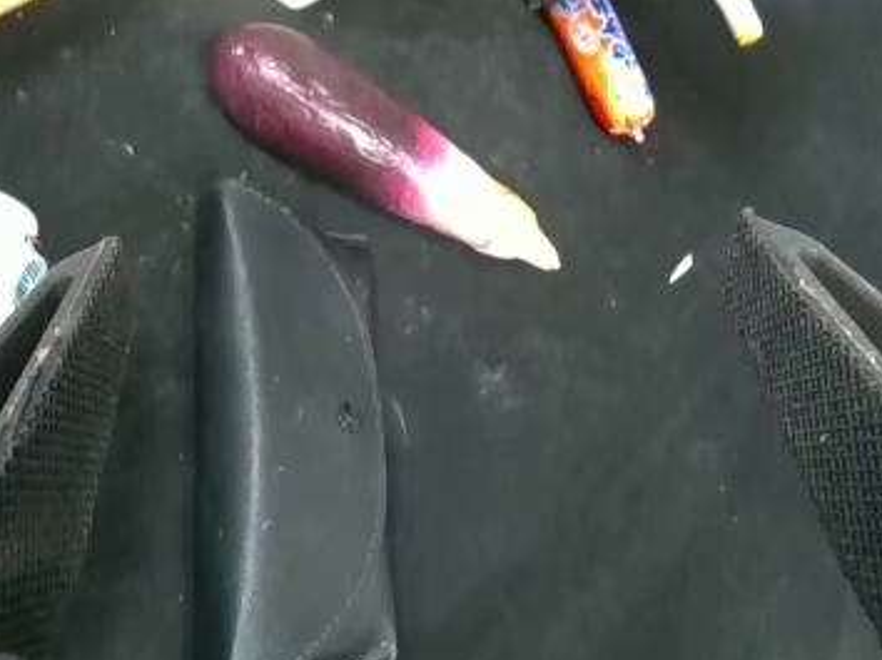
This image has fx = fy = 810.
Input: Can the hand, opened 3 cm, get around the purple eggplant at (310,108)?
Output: No.
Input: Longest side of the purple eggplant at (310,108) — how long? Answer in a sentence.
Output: It's about 17.6 cm long.
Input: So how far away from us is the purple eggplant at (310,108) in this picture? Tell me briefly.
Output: Roughly 31.8 cm from the viewpoint.
